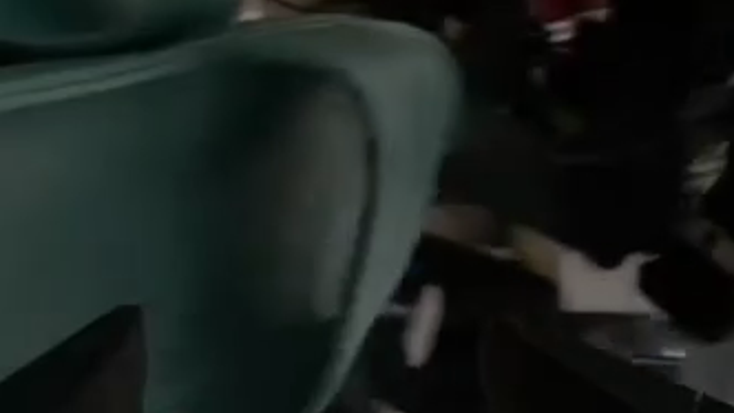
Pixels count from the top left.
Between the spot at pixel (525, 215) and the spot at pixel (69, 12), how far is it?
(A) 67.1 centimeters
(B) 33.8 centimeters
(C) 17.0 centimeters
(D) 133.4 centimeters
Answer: C
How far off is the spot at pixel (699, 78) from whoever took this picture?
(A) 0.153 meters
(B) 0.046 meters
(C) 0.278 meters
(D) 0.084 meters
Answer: C
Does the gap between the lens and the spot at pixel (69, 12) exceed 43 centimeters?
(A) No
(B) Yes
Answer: A
